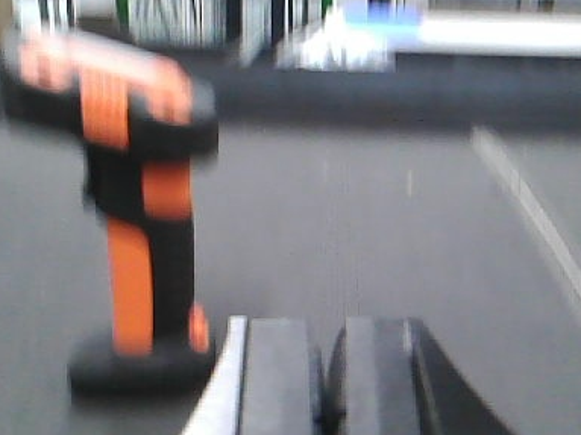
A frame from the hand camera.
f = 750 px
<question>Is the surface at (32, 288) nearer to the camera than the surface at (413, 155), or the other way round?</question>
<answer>The surface at (32, 288)</answer>
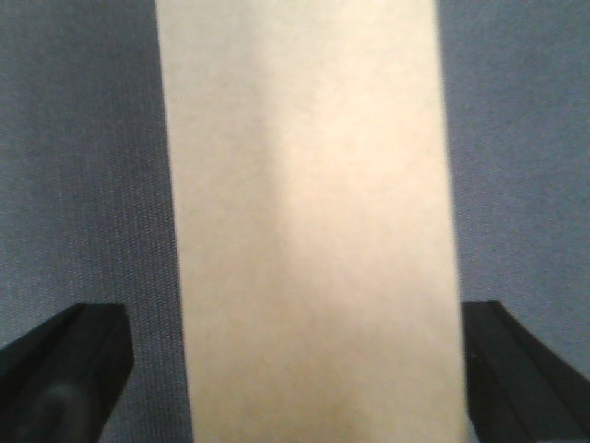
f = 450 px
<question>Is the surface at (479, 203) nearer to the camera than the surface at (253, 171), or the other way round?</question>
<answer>The surface at (253, 171)</answer>
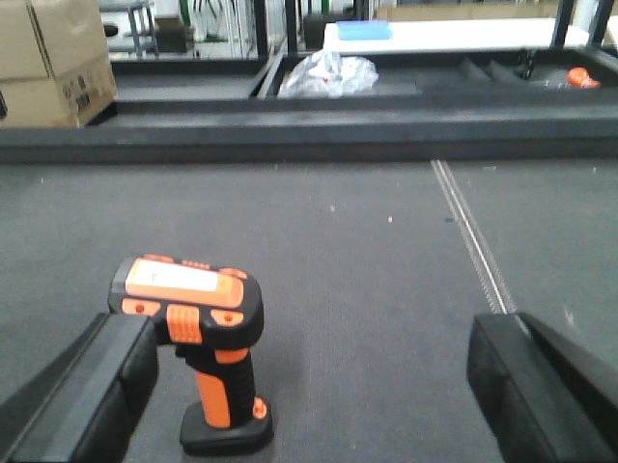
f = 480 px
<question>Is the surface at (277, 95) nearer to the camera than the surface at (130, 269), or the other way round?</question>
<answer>The surface at (130, 269)</answer>
